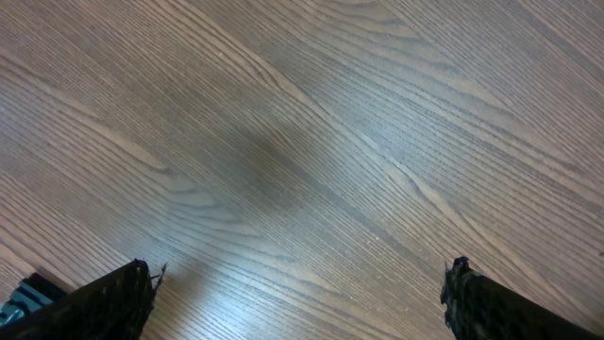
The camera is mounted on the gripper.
Which is farther from the spot the photo was taken from, the spot at (229, 161) or the spot at (539, 319)? Answer in a sentence. Of the spot at (229, 161) and the spot at (539, 319), the camera is farther from the spot at (229, 161).
What's the depth of the spot at (398, 91) in this frame? Answer in a sentence. The camera is separated from the spot at (398, 91) by 13.4 inches.
Guess how far the spot at (84, 159) is from the lens. Answer in a sentence. The depth at the spot at (84, 159) is 13.8 inches.
What's the 3D distance the spot at (398, 91) to the spot at (84, 159)? Reply in plain English. Straight-line distance, the spot at (398, 91) to the spot at (84, 159): 14.4 inches.
